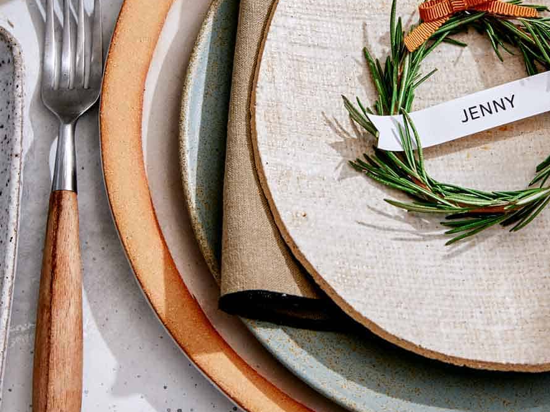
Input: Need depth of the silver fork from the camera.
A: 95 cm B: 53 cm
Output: B
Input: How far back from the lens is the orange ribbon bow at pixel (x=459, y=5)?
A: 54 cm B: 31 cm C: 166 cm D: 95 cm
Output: A
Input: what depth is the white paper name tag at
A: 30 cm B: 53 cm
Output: B
